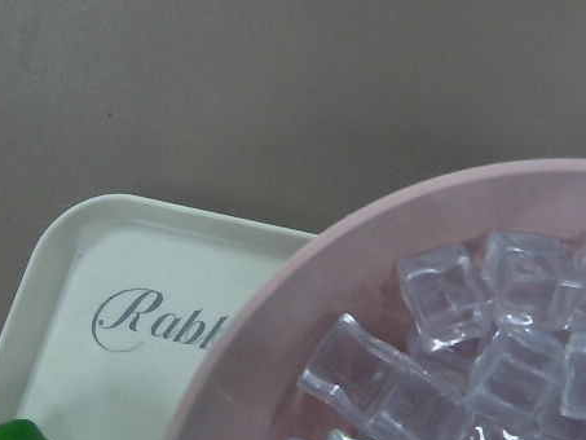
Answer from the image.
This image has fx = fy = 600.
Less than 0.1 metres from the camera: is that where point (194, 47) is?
nope

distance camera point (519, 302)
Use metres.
0.175 metres

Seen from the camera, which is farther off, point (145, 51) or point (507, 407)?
point (145, 51)

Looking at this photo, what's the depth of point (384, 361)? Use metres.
0.181 metres

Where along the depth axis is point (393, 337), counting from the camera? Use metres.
0.186 metres

